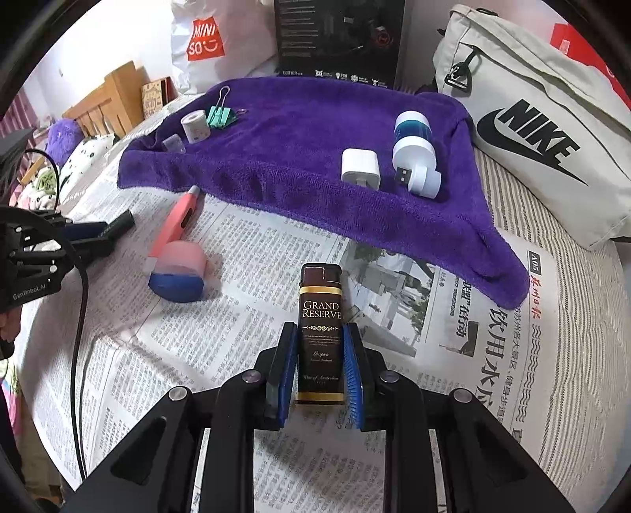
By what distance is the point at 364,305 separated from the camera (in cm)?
13.5

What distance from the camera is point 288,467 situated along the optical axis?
86 millimetres

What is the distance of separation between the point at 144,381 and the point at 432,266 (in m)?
0.192

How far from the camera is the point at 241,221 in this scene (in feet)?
0.550

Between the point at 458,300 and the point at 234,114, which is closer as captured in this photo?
the point at 458,300

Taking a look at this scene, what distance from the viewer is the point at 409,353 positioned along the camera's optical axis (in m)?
0.119

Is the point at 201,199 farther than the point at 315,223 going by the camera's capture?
Yes

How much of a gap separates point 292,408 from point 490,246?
0.135 m

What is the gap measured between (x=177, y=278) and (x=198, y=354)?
4.5cm

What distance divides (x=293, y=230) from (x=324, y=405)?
11.0 centimetres

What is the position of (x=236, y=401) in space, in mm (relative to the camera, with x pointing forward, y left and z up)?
(63, 26, -41)

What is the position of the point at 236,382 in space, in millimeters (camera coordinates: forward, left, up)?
(72, 28, -39)

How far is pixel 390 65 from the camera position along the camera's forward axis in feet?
0.856

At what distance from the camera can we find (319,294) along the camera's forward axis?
5.01 inches

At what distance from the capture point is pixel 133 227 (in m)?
0.170

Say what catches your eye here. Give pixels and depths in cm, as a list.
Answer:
- white charger [361,165]: 15.1 cm
- white USB plug [420,176]: 15.7 cm

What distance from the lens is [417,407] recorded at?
6.1 cm

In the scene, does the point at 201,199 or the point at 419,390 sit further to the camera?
the point at 201,199
